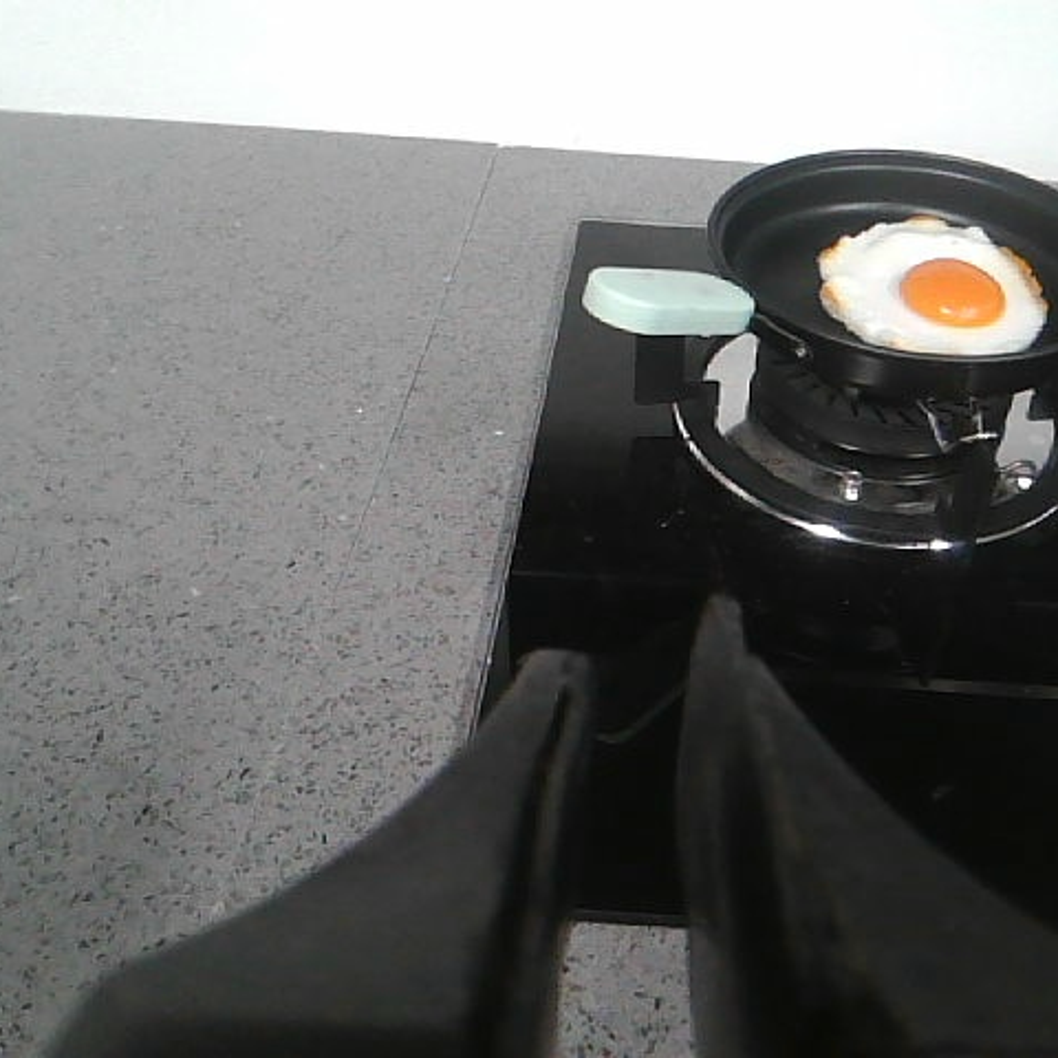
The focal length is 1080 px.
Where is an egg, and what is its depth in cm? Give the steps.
Position in the image: (922, 285)
Edges: (823, 285), (1039, 285)
Span in pixels = 1039 − 823 = 216 px
Actual span ≈ 8.7 cm
Depth = focal length × actual span ÷ span in pixels = 1080 × 8.7 ÷ 216 = 43.5 cm
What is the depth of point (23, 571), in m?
0.40
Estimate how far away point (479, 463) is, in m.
0.45
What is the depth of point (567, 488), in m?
0.44
